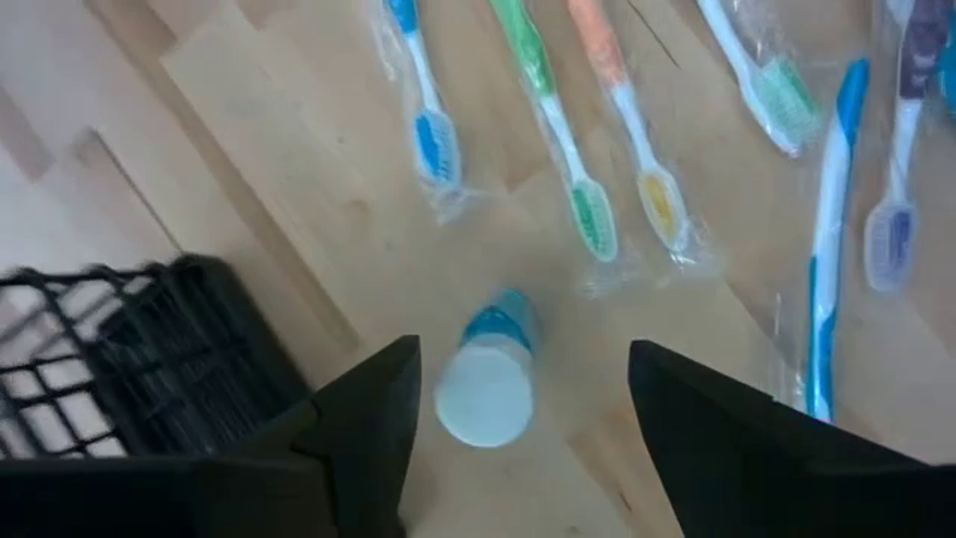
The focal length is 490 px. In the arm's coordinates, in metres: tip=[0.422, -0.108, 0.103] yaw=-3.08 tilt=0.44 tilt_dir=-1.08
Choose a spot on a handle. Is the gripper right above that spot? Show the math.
Handle: pixel (523, 35)
Spot straight below the gripper: (527, 357)
Error right in the picture ≈ -0.008 m
Error up in the picture ≈ 0.116 m
Picture right, in the arm's axes = (cos(yaw), sin(yaw)) = (cos(-3.08), sin(-3.08)) = (-0.998, -0.062)
Picture up, in the arm's axes = (-sin(yaw), cos(yaw)) = (0.062, -0.998)
Move = error right · picture right + error up · picture up = -0.008 · (-0.998, -0.062) + 0.116 · (0.062, -0.998) = (0.015, -0.115) m
Goal = tip + move = (0.422, -0.108) + (0.015, -0.115) = (0.437, -0.223) m
Distance to move = √(0.015² + (-0.115)²) = 0.116 m
Lined up (within 0.02 m)? 0.116 ≥ 0.02, so no
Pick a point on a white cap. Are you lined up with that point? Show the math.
White cap: pixel (483, 393)
Spot straight below the gripper: (527, 357)
Error right in the picture ≈ -0.008 m
Error up in the picture ≈ -0.007 m
Picture right, in the arm's axes = (cos(yaw), sin(yaw)) = (cos(-3.08), sin(-3.08)) = (-0.998, -0.062)
Picture up, in the arm's axes = (-sin(yaw), cos(yaw)) = (0.062, -0.998)
Move = error right · picture right + error up · picture up = -0.008 · (-0.998, -0.062) + (-0.007) · (0.062, -0.998) = (0.008, 0.007) m
Goal = tip + move = (0.422, -0.108) + (0.008, 0.007) = (0.430, -0.101) m
Distance to move = √(0.008² + 0.007²) = 0.011 m
Lined up (within 0.02 m)? 0.011 < 0.02, so yes
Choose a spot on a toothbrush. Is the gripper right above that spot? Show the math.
Toothbrush: pixel (592, 209)
Spot straight below the gripper: (527, 357)
Error right in the picture ≈ 0.018 m
Error up in the picture ≈ 0.048 m
Picture right, in the arm's axes = (cos(yaw), sin(yaw)) = (cos(-3.08), sin(-3.08)) = (-0.998, -0.062)
Picture up, in the arm's axes = (-sin(yaw), cos(yaw)) = (0.062, -0.998)
Move = error right · picture right + error up · picture up = 0.018 · (-0.998, -0.062) + 0.048 · (0.062, -0.998) = (-0.015, -0.049) m
Goal = tip + move = (0.422, -0.108) + (-0.015, -0.049) = (0.407, -0.157) m
Distance to move = √((-0.015)² + (-0.049)²) = 0.051 m
Lined up (within 0.02 m)? 0.051 ≥ 0.02, so no
